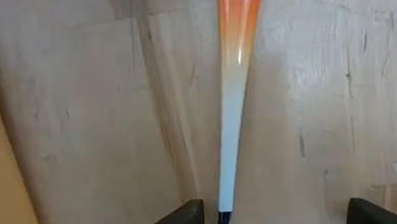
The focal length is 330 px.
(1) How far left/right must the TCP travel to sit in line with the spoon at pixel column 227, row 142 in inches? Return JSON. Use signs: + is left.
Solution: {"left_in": 0.6}
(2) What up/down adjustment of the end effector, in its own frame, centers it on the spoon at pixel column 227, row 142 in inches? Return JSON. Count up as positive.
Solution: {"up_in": 0.9}
